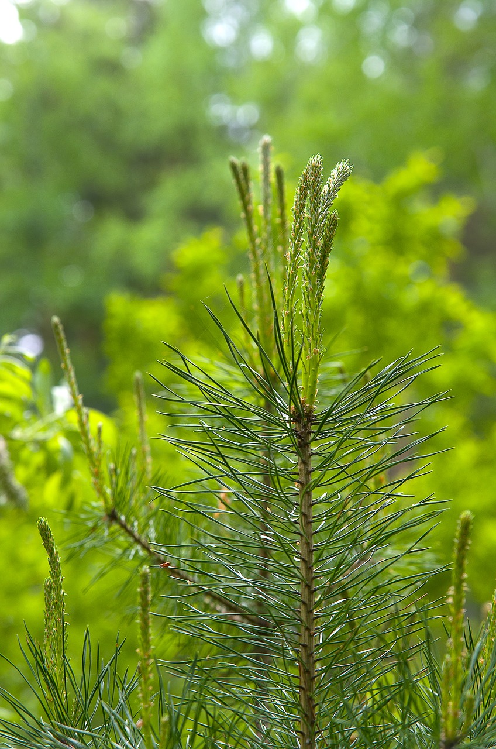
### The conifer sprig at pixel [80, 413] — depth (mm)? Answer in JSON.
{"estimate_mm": 581}

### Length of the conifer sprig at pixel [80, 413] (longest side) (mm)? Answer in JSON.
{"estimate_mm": 124}

